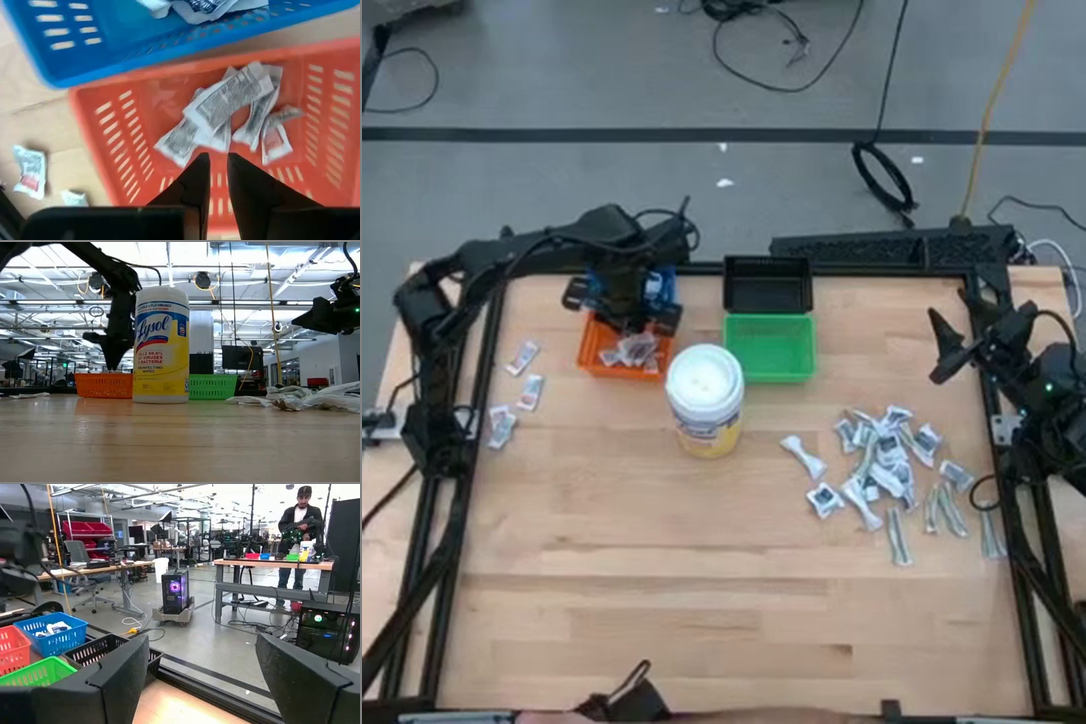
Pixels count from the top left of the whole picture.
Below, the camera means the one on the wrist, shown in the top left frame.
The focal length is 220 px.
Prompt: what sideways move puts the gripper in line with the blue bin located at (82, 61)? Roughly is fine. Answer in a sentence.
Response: The side-to-side move that centers the gripper on the blue bin located at (82, 61) is 3 inches to the left.

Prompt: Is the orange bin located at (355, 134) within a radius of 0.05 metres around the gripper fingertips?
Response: no

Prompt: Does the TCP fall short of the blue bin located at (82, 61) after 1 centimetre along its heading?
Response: yes

